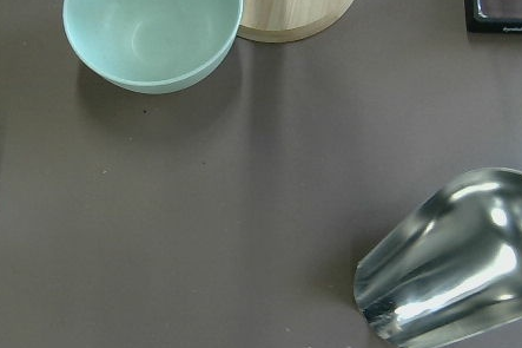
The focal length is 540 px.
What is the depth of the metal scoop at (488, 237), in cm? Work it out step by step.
Actual size ≈ 10.1 cm
Opposite edges: (465, 174), (518, 318)
Size in the image = √((518 - 465)² + (318 - 174)²) = 153 px
Depth = focal length × actual size / size in the image = 540 × 10.1 / 153 = 35.6 cm
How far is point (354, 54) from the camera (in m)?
0.448
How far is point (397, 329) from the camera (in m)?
0.374
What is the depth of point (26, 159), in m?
0.434
